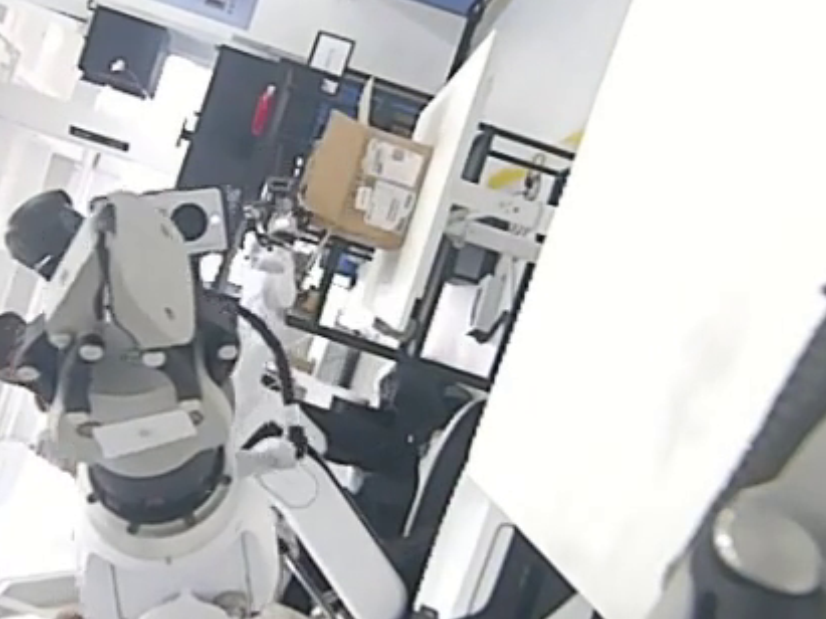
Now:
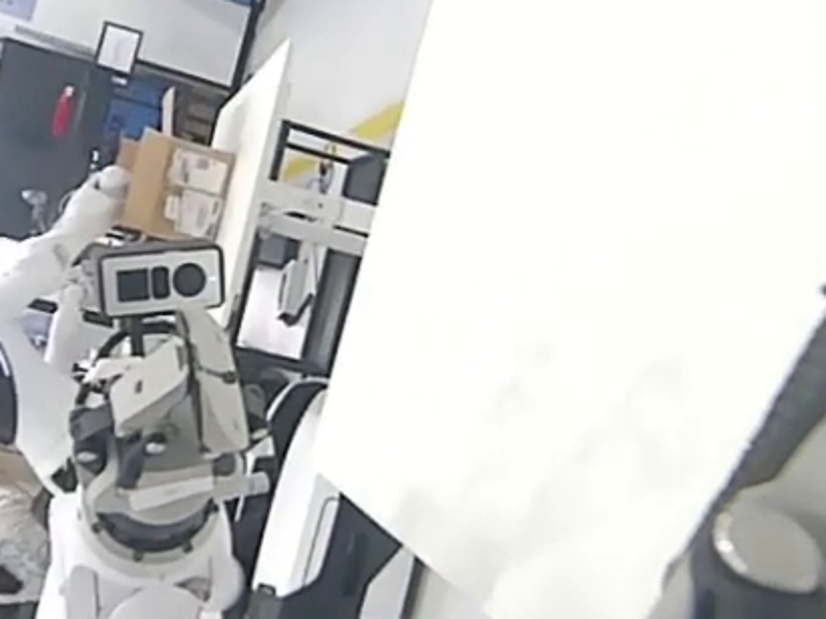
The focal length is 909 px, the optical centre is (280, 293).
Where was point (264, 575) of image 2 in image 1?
[427, 597]
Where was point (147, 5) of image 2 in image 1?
[362, 14]
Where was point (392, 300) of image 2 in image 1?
[568, 293]
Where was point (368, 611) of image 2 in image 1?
out of view
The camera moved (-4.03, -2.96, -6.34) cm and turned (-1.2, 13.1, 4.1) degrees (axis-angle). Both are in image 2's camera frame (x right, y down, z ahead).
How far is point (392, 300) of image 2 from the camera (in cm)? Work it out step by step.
Match in image 1: (568, 293)
Lens distortion: small
With the camera's turn undone = (568, 293) rotated by (1.2, -13.1, -4.1) degrees = (350, 262)
Disparity in x = 350 − 392 = -42 px
Pixels from centre = 350 − 280 = 70 px
Depth = (focal length × move right − pixels from centre × move ahead) / disparity = (909 × (-4.03) − 70 × (-6.34)) / (-42) = (-3663.27 − (-443.8)) / (-42) = -3219.47 / (-42) = 76.7 cm
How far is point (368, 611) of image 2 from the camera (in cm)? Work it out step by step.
Match in image 1: out of view, so can't triangulate
Depth by eye ≈ 205.5 cm
